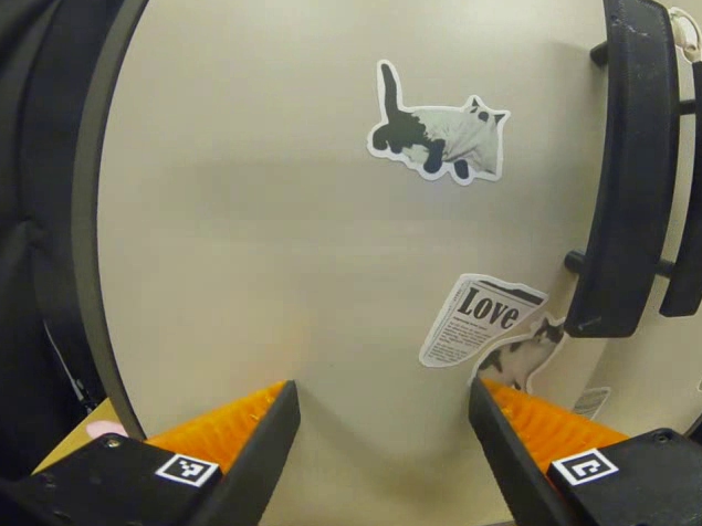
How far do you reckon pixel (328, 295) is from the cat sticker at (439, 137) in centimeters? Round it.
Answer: 8 cm
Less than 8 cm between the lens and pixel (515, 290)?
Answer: No
